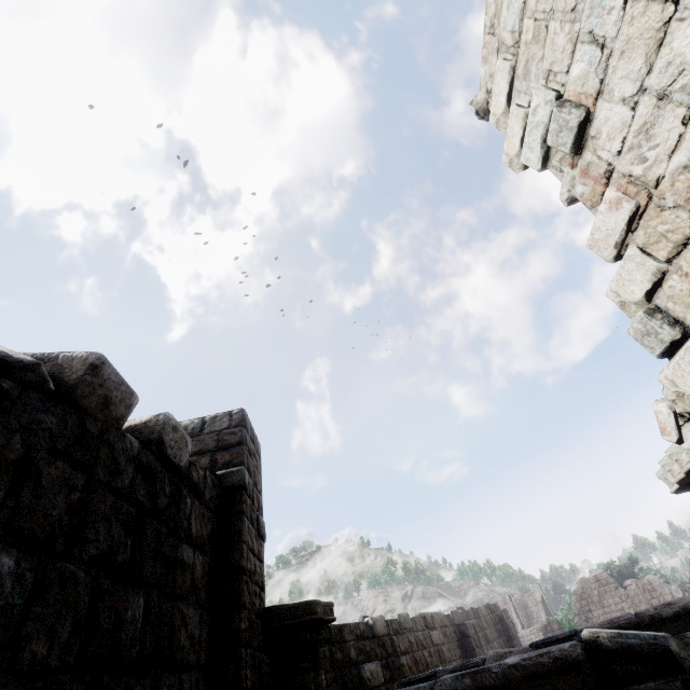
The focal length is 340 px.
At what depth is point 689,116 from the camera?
2.29m

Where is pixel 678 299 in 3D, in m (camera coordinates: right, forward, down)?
(2.64, 2.73, -0.36)

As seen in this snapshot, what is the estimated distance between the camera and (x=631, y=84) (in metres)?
2.60

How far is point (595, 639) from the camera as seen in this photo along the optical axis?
247 cm

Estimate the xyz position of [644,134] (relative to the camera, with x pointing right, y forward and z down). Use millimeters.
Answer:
(2266, 2613, -1597)

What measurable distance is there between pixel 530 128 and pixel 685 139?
162cm

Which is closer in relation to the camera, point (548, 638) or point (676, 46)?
point (676, 46)

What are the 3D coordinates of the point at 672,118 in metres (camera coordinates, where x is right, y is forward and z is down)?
(2.27, 2.40, -1.58)

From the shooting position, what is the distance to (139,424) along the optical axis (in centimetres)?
333

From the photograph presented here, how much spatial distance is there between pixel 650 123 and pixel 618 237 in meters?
0.86

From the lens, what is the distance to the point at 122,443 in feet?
8.67

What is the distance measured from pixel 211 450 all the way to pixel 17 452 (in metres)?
3.57

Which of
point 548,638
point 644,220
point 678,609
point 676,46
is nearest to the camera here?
point 676,46

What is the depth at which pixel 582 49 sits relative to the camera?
114 inches

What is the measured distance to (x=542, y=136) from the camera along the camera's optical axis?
3.53 metres

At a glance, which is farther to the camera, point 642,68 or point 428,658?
point 428,658

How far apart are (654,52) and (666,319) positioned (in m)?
1.93

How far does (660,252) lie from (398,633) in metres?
10.8

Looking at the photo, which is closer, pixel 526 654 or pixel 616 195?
pixel 526 654

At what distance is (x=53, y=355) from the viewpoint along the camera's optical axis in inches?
94.5

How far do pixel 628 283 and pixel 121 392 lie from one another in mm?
4347

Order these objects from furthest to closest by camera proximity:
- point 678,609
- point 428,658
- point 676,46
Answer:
point 428,658 → point 678,609 → point 676,46

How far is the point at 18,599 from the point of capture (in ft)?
5.32
